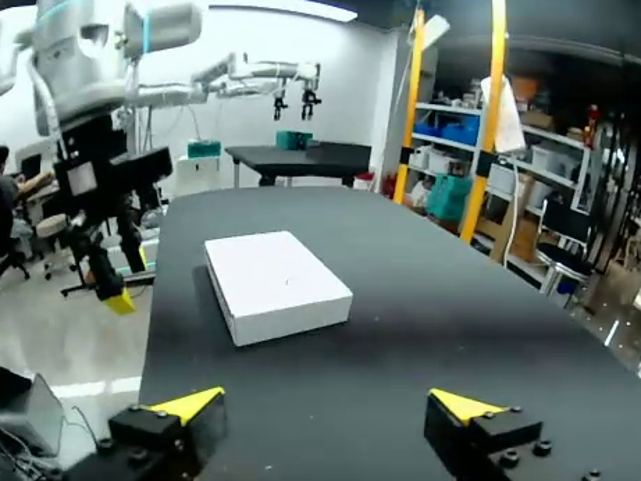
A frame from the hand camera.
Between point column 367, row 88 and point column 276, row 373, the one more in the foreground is point column 276, row 373.
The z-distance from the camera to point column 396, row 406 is 23.4 cm.
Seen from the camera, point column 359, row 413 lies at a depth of 22.5 cm.
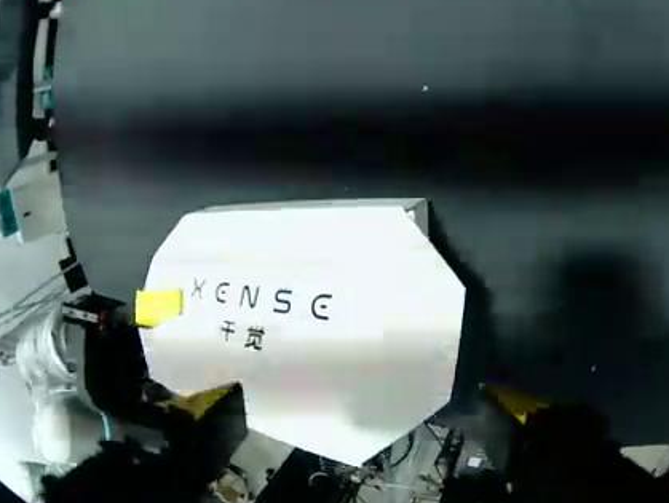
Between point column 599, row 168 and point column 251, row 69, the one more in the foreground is point column 599, row 168.
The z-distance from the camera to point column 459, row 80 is 17.6 cm.
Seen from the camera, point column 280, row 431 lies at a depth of 18.8 cm.
